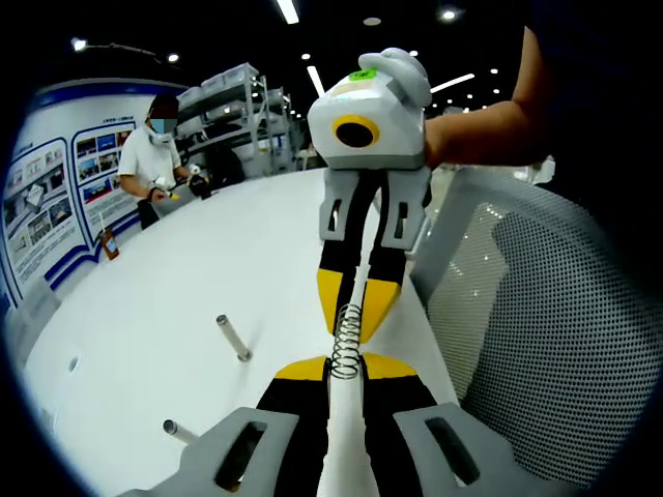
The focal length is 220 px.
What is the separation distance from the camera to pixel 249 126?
169.6cm

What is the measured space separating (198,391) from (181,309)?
0.16m

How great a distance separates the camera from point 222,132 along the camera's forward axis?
5.839 ft

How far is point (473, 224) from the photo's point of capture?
0.22m

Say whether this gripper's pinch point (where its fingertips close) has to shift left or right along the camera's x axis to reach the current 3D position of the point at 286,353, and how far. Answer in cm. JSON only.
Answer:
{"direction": "left", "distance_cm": 5.7}

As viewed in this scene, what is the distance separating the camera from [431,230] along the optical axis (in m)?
0.27

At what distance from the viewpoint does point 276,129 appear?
2.83m

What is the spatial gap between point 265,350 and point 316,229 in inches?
12.31

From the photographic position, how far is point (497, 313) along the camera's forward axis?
0.561ft

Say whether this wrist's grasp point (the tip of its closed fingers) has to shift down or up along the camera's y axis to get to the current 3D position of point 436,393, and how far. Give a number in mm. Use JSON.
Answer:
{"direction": "down", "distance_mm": 59}

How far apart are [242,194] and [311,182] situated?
367 millimetres

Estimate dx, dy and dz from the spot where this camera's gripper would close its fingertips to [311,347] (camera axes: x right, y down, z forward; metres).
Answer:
(-0.032, 0.036, 0.092)

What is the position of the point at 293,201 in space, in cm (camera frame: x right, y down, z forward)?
(-15.5, -18.0, 72.6)

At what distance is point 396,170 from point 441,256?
160mm

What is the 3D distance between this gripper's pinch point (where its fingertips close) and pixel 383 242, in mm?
76

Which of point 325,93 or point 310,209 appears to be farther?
point 310,209

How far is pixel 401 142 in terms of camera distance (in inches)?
4.58

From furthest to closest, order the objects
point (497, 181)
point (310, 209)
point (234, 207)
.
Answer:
point (234, 207), point (310, 209), point (497, 181)

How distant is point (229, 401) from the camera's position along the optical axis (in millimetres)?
150

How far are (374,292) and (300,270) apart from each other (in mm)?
213

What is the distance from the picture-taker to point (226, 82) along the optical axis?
1509 millimetres

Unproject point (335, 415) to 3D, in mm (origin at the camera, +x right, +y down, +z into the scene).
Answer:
(-3, 129, 141)

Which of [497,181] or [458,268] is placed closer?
[497,181]

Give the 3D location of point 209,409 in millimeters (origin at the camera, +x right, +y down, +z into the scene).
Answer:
(-120, 144, 139)

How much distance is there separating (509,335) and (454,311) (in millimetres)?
82

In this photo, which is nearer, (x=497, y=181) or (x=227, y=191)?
(x=497, y=181)

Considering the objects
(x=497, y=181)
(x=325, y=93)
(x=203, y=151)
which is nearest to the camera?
(x=325, y=93)
